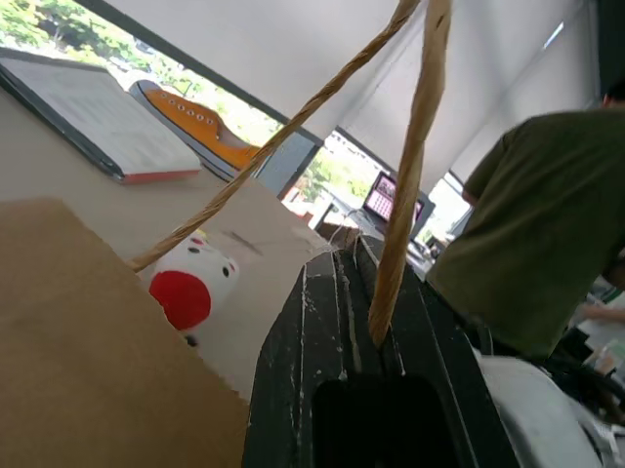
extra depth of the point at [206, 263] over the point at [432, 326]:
26 cm
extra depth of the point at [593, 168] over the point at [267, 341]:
84 cm
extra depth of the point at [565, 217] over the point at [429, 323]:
85 cm
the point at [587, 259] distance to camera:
91 cm
